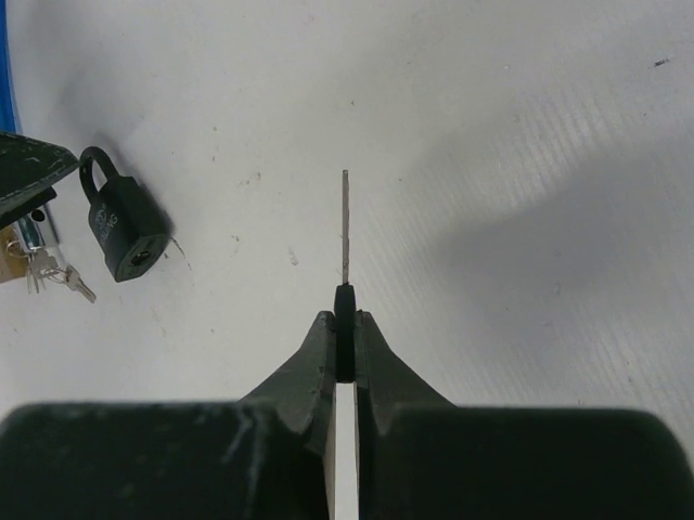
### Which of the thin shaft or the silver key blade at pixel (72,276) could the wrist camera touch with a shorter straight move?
The thin shaft

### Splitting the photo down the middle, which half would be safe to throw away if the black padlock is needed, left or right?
Right

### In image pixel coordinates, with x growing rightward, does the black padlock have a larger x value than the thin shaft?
No

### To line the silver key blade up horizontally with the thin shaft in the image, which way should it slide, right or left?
Right

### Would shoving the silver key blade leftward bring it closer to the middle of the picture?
No

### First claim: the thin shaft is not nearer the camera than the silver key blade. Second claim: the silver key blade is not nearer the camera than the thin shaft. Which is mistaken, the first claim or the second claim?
The first claim

